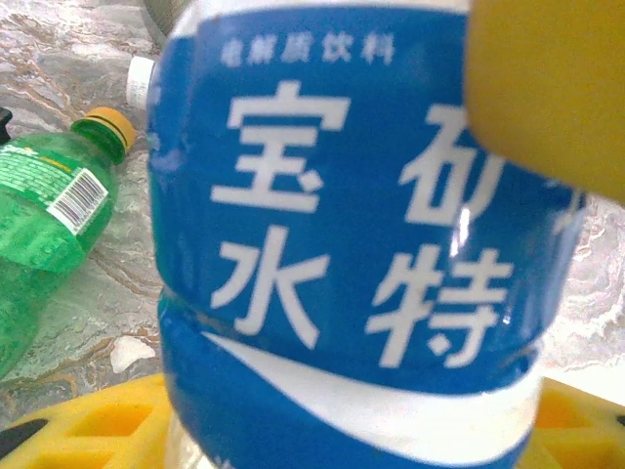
depth from camera for the blue-labelled bottle at [361, 244]
[millimeters] approx. 47 mm
Assess if the spot at [19, 106] is at a larger distance from the camera than the spot at [551, 362]. no
Could you estimate how much farther the spot at [82, 279] is from the camera than the spot at [326, 436], in millimeters? approx. 167 mm
When you look at this picture and think about how far things are from the camera, which would you say is nearer, the spot at [112, 317] or the spot at [26, 435]? the spot at [26, 435]
Is the spot at [230, 344] in excess of 100 mm from the lens? no
how far between the blue-labelled bottle at [361, 244] and the spot at [112, 317]
[millimeters] approx. 207 mm
